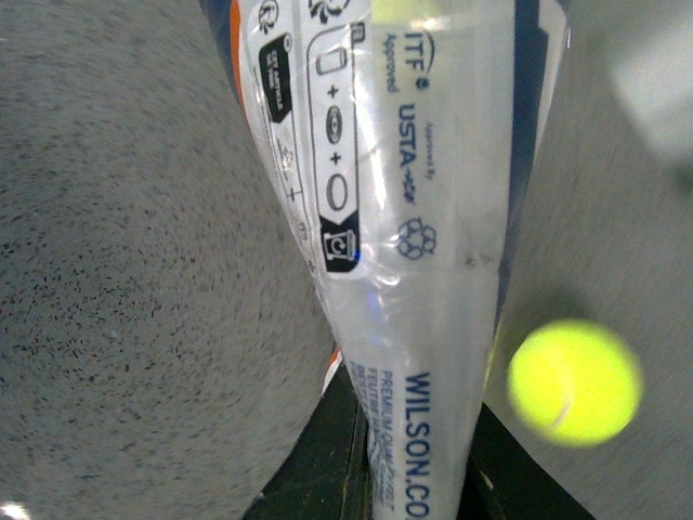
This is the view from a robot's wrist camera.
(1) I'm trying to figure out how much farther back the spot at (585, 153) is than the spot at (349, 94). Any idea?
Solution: Roughly 29.8 centimeters
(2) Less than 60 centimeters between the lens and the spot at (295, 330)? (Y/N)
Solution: Y
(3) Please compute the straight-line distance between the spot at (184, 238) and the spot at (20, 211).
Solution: Roughly 8.6 centimeters
